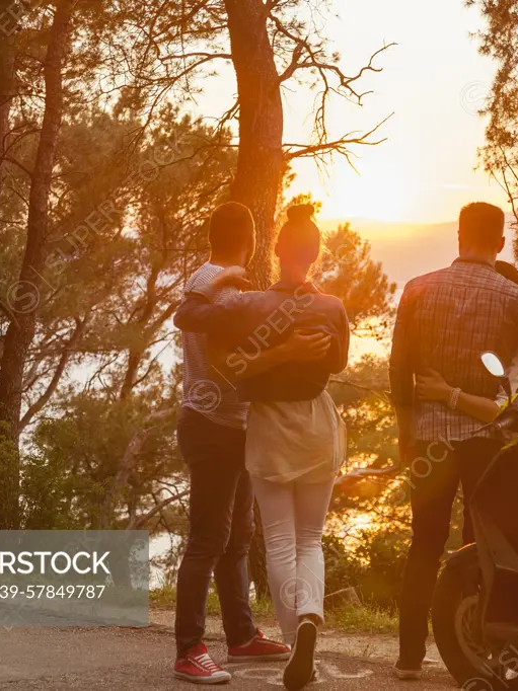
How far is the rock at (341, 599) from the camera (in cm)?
882.0
